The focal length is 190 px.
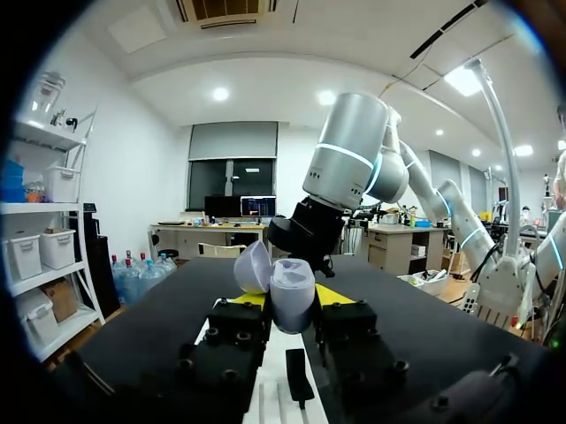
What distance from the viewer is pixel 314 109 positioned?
7.989ft

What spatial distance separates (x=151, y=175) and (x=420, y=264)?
3.785m

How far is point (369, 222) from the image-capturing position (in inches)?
79.43

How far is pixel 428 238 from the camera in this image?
1.785 metres

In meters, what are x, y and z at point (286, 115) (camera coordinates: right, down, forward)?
(-0.085, -1.572, 2.616)

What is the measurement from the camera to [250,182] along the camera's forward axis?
9.681ft

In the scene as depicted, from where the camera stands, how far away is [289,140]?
2.907 metres

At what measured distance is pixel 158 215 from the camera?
2.316 m

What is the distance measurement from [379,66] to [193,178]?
320.8 cm

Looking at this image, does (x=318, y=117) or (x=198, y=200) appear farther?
(x=198, y=200)

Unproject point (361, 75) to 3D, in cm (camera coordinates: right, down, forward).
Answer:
(78.2, -157.4, 154.2)

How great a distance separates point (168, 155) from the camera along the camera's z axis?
250.4 cm

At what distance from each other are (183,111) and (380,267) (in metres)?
3.408

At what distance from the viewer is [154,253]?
2029mm

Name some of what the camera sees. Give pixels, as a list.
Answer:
- lavender earbud case (292, 296)

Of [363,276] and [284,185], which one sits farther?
[284,185]

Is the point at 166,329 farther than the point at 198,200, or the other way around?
the point at 198,200

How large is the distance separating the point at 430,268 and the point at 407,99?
220.3 centimetres
